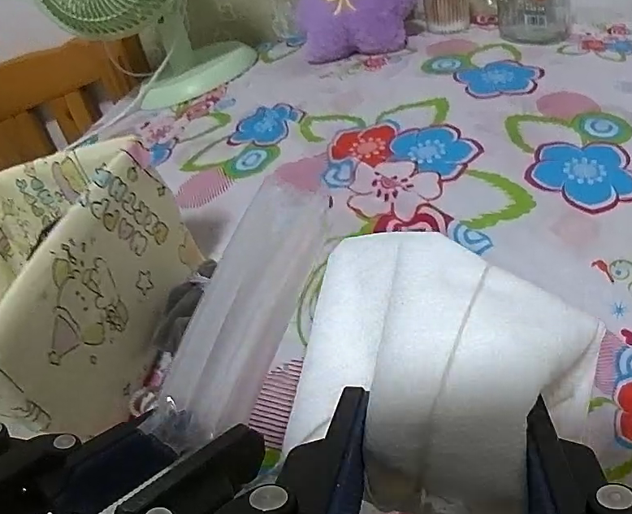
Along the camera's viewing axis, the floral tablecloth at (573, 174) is 0.29 m out.
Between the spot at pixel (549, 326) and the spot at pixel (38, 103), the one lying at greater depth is the spot at pixel (38, 103).
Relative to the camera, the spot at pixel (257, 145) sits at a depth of 0.43 m.
